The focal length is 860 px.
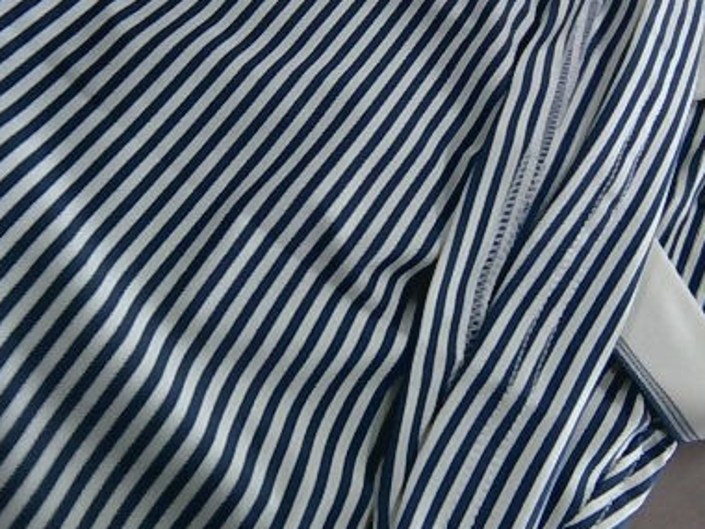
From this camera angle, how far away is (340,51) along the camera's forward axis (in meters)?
0.271

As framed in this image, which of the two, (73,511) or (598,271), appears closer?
(73,511)

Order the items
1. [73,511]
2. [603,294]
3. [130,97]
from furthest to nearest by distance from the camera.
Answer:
[603,294] > [130,97] > [73,511]

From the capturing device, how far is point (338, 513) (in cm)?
22.2

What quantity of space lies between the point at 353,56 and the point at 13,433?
15.3cm

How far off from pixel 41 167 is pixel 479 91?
0.476 ft

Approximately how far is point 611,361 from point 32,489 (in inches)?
6.96

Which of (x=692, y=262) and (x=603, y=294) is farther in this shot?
(x=692, y=262)

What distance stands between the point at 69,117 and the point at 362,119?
0.289 ft

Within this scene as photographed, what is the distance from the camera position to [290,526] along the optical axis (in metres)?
0.216

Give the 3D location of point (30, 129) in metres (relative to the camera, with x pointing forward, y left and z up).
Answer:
(0.218, 0.084, 0.035)

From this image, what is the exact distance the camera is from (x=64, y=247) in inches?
8.22

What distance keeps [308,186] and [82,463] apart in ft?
0.323

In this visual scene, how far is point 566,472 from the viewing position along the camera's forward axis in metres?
0.254

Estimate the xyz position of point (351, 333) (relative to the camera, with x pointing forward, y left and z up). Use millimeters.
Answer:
(240, 0, -19)

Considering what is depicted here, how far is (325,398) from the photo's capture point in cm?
23.4

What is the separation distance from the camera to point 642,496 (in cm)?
26.5

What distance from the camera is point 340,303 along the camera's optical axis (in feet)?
0.805

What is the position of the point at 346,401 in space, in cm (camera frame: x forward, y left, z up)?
(23.6, 0.2, -3.8)

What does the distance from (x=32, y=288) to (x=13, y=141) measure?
39 mm

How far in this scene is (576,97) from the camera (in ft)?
0.969

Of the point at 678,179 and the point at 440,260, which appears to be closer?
the point at 440,260

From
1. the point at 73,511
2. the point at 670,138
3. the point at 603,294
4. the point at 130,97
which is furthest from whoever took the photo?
the point at 670,138
